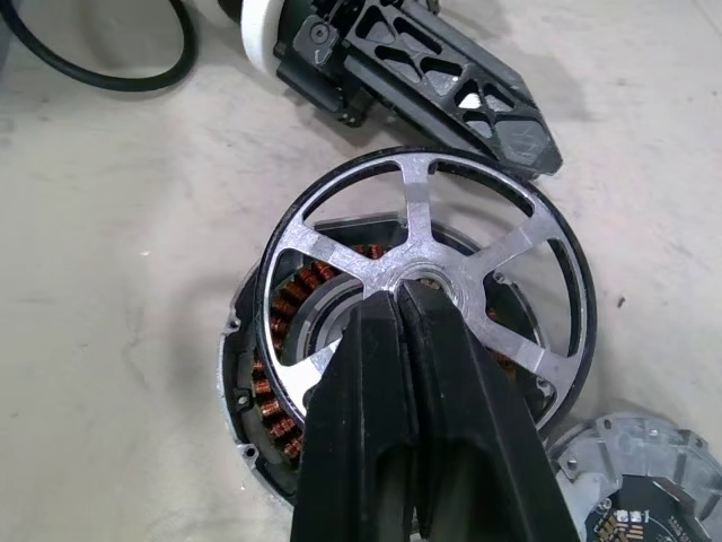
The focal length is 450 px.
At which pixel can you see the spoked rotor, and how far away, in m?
(420, 215), 0.113 m

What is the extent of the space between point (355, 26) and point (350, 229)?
7.0cm

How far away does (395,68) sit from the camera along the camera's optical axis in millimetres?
148

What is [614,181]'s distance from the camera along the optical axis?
0.667ft

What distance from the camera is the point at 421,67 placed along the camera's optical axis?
14.6 centimetres

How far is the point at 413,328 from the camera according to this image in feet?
0.245

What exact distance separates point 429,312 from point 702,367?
0.152m

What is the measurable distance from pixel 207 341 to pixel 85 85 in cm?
12.8

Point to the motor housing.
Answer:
(278, 372)

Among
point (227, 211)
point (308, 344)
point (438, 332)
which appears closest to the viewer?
point (438, 332)

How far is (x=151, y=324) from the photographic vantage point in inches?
5.89

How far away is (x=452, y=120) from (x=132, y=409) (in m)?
0.139

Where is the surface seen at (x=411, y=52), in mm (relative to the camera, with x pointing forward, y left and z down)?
(144, -18, -71)

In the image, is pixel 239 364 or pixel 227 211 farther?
pixel 227 211

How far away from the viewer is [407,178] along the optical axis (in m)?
0.114

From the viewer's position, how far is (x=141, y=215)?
16.7 cm

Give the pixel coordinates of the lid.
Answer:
[639, 451]

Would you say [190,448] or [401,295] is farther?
[190,448]

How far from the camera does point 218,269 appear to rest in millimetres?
161

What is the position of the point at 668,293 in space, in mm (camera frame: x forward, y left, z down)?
(180, -128, 9)
